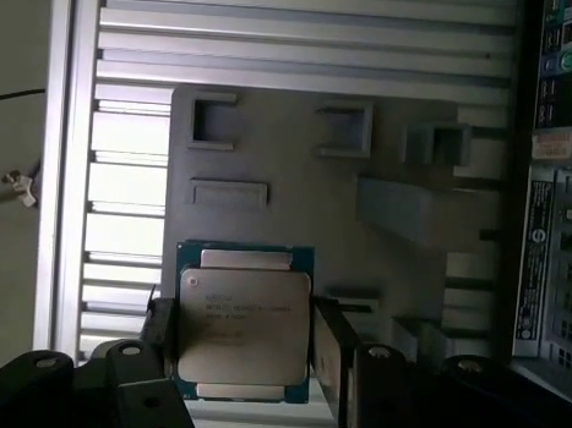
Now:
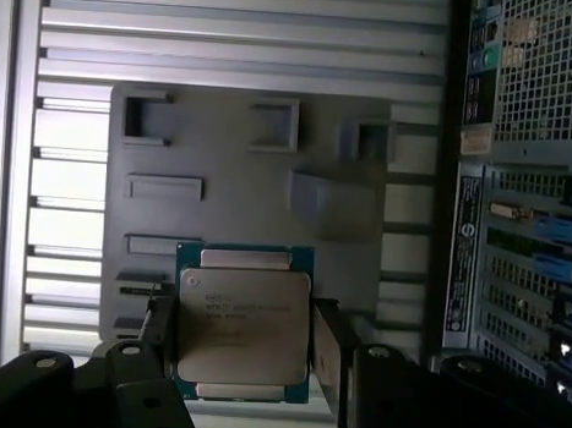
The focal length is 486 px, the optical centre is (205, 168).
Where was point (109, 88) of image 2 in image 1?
[170, 91]
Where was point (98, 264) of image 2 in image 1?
[158, 271]
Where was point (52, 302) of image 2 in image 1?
[109, 310]
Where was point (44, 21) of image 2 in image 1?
[102, 22]
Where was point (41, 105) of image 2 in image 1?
[97, 108]
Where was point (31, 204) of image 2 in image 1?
[87, 210]
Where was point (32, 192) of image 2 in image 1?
[89, 197]
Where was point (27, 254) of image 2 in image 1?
[84, 261]
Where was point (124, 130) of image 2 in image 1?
[192, 133]
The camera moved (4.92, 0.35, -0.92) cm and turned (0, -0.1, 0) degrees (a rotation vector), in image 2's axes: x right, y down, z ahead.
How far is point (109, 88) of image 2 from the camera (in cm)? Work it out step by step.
Same point in image 1: (170, 91)
Lens distortion: small
With the camera's turn undone = (170, 91) rotated by (0, 0.1, 0) degrees = (171, 91)
Shift in x = 171 - 109 = 62 px
Pixels from centre = 171 - 205 = -34 px
Depth = (focal length * move right - pixels from centre * move ahead) / shift = (486 * 4.92 - (-34) * (-0.92)) / 62 = (2391.12 - 31.28) / 62 = 2359.84 / 62 = 38.1 cm
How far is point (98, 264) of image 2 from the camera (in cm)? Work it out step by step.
Same point in image 1: (158, 271)
Lens distortion: small
With the camera's turn undone = (158, 271) rotated by (0, 0.1, 0) degrees = (159, 271)
Shift in x = 159 - 98 = 61 px
Pixels from centre = 159 - 205 = -46 px
Depth = (focal length * move right - pixels from centre * move ahead) / shift = (486 * 4.92 - (-46) * (-0.92)) / 61 = (2391.12 - 42.32) / 61 = 2348.8 / 61 = 38.5 cm
